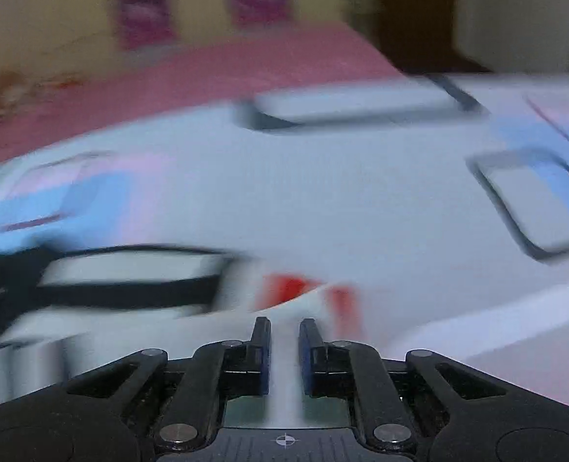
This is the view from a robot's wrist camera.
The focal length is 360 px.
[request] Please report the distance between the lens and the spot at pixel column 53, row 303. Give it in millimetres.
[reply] 187 millimetres.
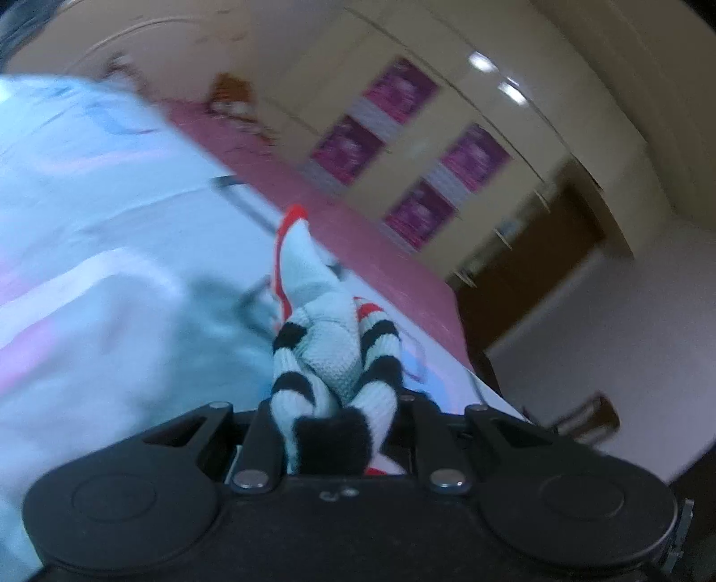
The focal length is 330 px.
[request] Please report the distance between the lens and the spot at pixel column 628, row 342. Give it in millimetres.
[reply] 2020 millimetres.
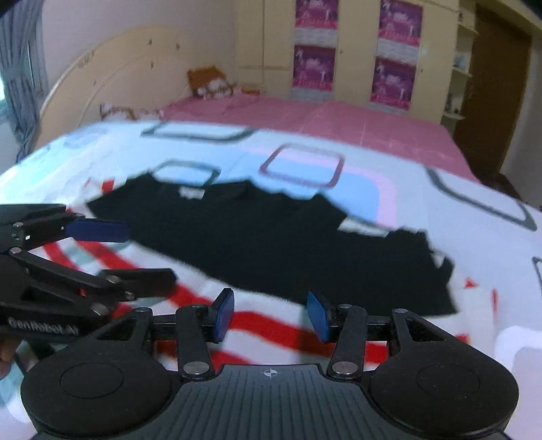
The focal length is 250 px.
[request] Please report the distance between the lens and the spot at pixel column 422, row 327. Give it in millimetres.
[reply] 74 millimetres.
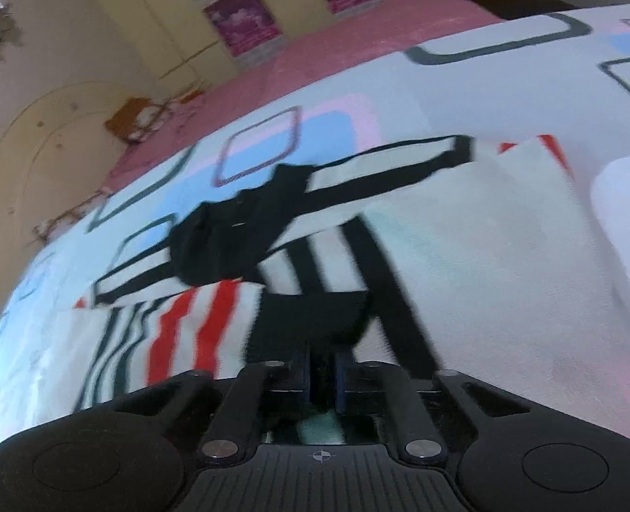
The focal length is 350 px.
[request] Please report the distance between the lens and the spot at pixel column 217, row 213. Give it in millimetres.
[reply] 307 millimetres.
